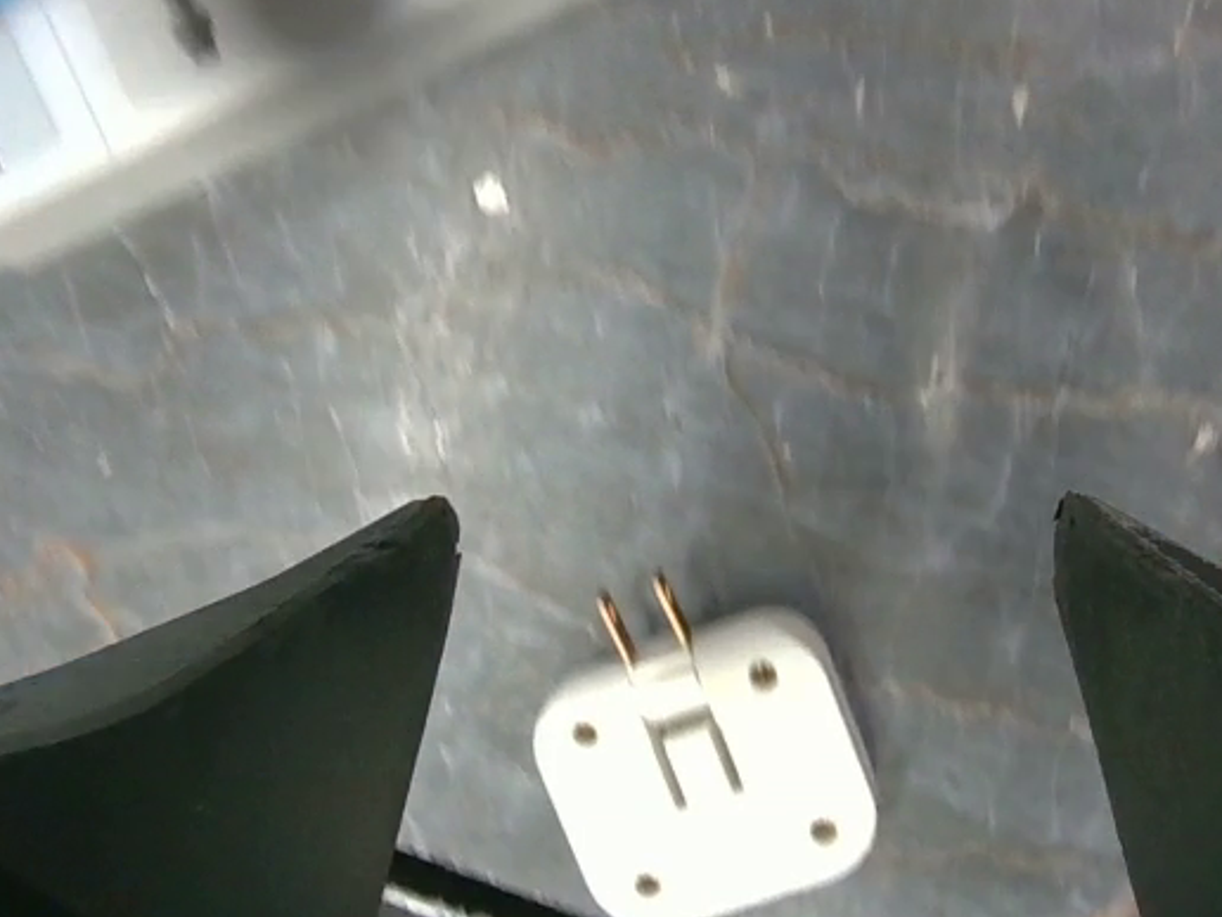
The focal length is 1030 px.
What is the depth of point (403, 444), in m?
0.225
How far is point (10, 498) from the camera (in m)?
0.234
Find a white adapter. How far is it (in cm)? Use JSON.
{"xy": [702, 752], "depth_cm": 21.2}
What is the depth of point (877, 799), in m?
0.220
